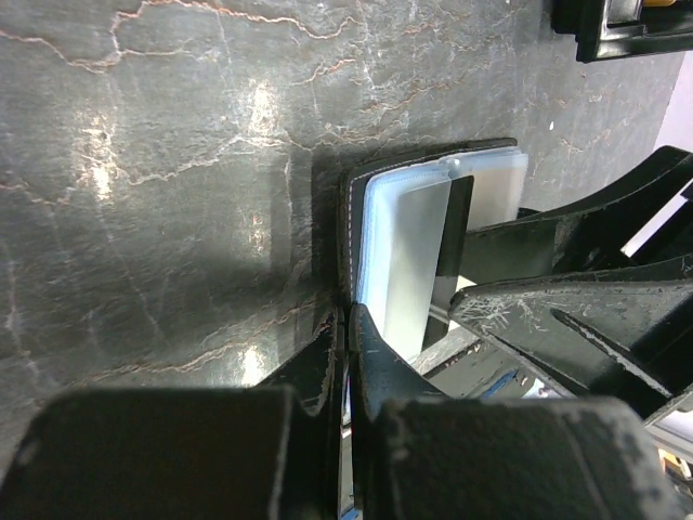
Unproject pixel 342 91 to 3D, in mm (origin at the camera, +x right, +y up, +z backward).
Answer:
(-3, 54, -136)

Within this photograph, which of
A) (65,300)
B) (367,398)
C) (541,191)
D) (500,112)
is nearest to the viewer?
(367,398)

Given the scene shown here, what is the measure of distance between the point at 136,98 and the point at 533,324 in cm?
14.1

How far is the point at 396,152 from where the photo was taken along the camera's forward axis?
16.7 centimetres

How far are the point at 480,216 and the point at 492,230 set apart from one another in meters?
0.01

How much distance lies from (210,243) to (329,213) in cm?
4.6

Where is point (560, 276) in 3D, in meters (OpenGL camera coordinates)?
(0.074, -0.006, -0.150)

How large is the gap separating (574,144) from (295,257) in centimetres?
28.6

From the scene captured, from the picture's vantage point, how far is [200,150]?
10.7 centimetres

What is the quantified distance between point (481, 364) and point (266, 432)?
31.3cm

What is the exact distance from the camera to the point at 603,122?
376mm

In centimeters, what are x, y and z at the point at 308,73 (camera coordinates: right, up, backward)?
(-1.3, 5.5, -12.4)

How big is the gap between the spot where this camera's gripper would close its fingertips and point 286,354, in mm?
27

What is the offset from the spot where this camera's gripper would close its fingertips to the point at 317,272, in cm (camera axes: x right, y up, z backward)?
(-1.1, 1.6, -0.5)

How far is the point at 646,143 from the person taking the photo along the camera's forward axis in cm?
57.0

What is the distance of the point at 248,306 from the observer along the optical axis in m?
0.13

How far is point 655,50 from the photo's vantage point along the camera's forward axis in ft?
0.69

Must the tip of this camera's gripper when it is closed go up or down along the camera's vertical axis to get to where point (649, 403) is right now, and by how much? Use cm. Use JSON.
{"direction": "down", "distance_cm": 3.2}

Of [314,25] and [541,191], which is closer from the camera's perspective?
[314,25]

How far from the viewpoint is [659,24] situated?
204 millimetres

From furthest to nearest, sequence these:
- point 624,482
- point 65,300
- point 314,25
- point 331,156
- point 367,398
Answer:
point 331,156 → point 314,25 → point 65,300 → point 367,398 → point 624,482

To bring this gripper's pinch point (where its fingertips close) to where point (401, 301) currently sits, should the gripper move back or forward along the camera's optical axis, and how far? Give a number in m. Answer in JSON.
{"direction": "forward", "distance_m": 0.026}

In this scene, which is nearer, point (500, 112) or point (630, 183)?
point (630, 183)

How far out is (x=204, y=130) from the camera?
10.6cm

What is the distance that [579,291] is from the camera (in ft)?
0.48

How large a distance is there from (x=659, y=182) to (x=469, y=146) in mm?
84

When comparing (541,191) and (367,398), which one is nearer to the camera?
(367,398)
